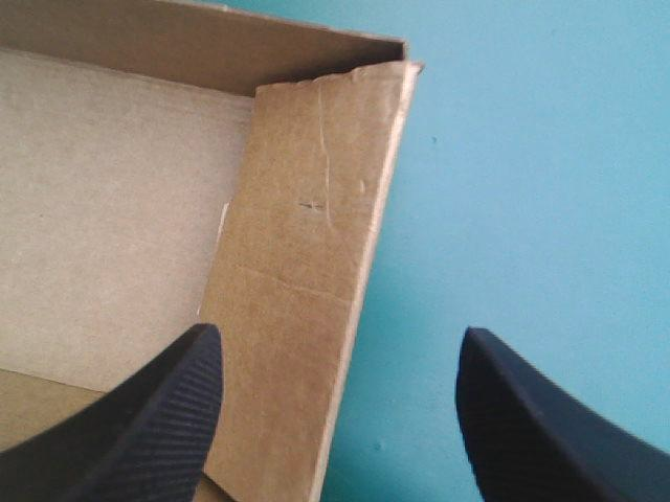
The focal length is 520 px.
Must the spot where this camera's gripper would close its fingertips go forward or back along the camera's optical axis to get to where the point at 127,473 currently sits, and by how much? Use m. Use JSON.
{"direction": "back", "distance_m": 0.052}

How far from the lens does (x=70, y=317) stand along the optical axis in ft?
0.89

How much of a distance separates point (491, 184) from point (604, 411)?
13.2cm

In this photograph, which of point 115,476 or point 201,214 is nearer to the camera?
point 115,476

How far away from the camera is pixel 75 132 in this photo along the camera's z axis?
281 mm

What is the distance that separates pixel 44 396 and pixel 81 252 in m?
0.07

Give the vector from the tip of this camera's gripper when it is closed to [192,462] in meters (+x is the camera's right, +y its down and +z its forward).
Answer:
(-0.029, 0.014, -0.020)

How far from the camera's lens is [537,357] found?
275 millimetres

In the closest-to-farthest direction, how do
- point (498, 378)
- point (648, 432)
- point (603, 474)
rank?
point (603, 474) < point (498, 378) < point (648, 432)

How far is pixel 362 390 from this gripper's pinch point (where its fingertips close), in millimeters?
167

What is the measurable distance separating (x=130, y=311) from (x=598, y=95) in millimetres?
273

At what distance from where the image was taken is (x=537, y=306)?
0.28 meters

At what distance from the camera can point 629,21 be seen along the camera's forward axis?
10.92 inches

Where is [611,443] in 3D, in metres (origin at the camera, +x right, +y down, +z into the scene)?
(0.040, 0.031, 0.075)

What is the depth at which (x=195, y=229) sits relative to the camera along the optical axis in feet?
0.92

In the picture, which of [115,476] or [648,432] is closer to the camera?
[115,476]

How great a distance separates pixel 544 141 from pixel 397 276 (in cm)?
10.7

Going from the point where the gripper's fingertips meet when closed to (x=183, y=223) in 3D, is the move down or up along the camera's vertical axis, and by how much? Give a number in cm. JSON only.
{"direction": "up", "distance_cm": 3.4}

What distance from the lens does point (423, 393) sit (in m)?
0.28

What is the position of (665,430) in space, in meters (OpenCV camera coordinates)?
(0.173, 0.106, 0.271)

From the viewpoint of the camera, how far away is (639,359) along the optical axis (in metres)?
0.27

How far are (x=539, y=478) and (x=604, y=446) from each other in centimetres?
1.1

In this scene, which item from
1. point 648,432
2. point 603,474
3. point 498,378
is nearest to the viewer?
point 603,474

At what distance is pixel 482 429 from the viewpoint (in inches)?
4.12

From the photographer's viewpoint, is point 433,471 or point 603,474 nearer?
point 603,474

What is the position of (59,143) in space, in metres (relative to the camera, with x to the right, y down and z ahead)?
(-0.147, -0.045, 0.280)

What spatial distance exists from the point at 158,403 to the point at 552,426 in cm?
6.2
